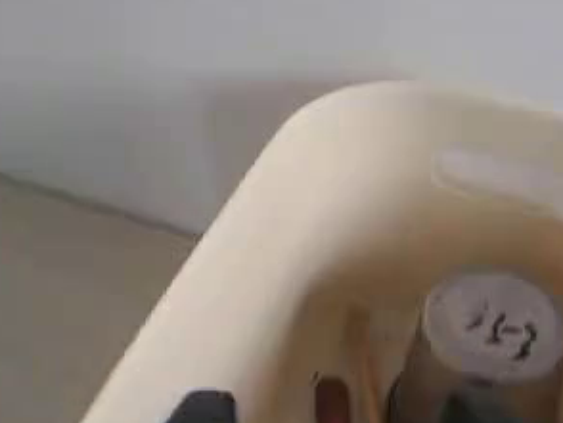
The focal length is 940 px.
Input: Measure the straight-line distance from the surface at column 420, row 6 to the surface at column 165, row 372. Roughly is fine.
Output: ~6 inches
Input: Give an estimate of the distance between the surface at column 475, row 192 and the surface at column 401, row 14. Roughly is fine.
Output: ~3 inches
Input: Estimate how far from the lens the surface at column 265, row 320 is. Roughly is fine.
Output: ~15 inches
